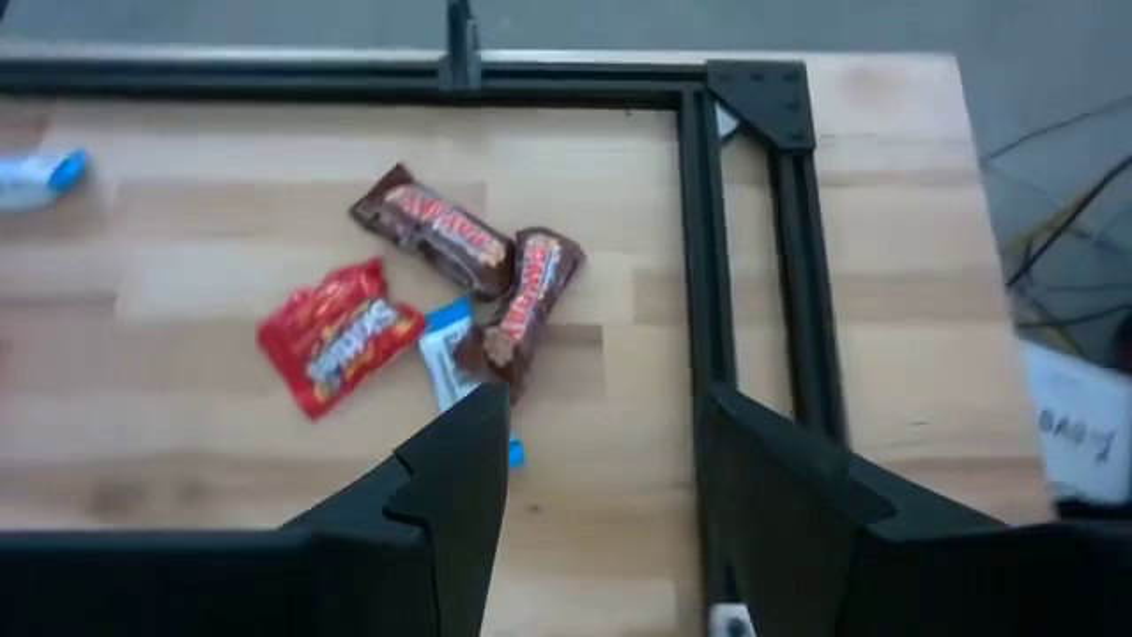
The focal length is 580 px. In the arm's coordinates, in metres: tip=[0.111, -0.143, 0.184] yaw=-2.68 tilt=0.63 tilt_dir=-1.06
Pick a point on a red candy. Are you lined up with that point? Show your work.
Red candy: pixel (340, 330)
Spot straight below the gripper: (595, 453)
Offset right in the picture ≈ -0.135 m
Offset up in the picture ≈ 0.063 m
Picture right, in the arm's axes = (cos(yaw), sin(yaw)) = (cos(-2.68), sin(-2.68)) = (-0.895, -0.445)
Picture up, in the arm's axes = (-sin(yaw), cos(yaw)) = (0.445, -0.895)
Move = offset right * picture right + offset up * picture up = -0.135 * (-0.895, -0.445) + 0.063 * (0.445, -0.895) = (0.149, 0.004) m
Goal = tip + move = (0.111, -0.143) + (0.149, 0.004) = (0.260, -0.139) m
Distance to move = sqrt(0.149^2 + 0.004^2) = 0.149 m
Lined up (within 0.02 m)? 0.149 >= 0.02, so no
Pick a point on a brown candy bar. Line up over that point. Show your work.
Brown candy bar: pixel (402, 211)
Spot straight below the gripper: (595, 453)
Offset right in the picture ≈ -0.106 m
Offset up in the picture ≈ 0.129 m
Picture right, in the arm's axes = (cos(yaw), sin(yaw)) = (cos(-2.68), sin(-2.68)) = (-0.895, -0.445)
Picture up, in the arm's axes = (-sin(yaw), cos(yaw)) = (0.445, -0.895)
Move = offset right * picture right + offset up * picture up = -0.106 * (-0.895, -0.445) + 0.129 * (0.445, -0.895) = (0.152, -0.068) m
Goal = tip + move = (0.111, -0.143) + (0.152, -0.068) = (0.263, -0.211) m
Distance to move = sqrt(0.152^2 + (-0.068)^2) = 0.167 m
Lined up to begin with (within 0.02 m)? 0.167 >= 0.02, so no
